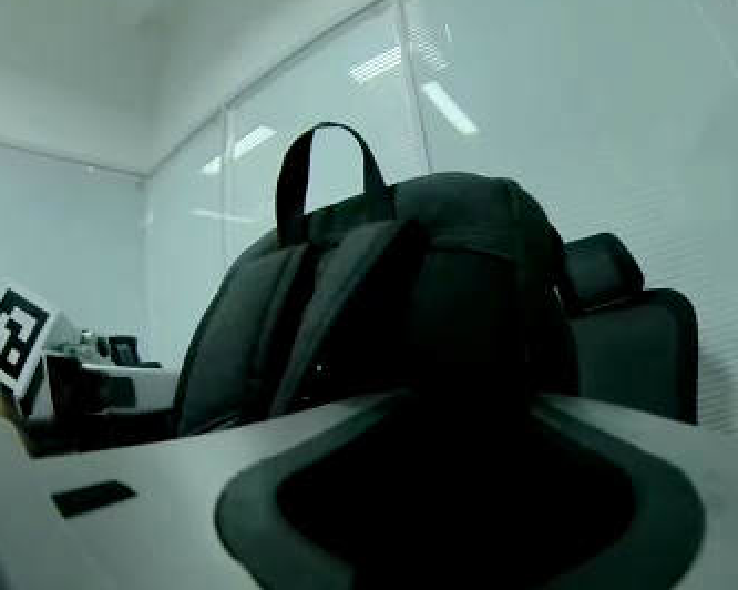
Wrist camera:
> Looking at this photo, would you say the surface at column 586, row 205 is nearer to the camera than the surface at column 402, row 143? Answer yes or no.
Yes.
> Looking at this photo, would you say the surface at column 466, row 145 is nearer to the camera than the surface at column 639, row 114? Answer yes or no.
No.
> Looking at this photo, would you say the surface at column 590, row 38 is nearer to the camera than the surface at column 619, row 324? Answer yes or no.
No.
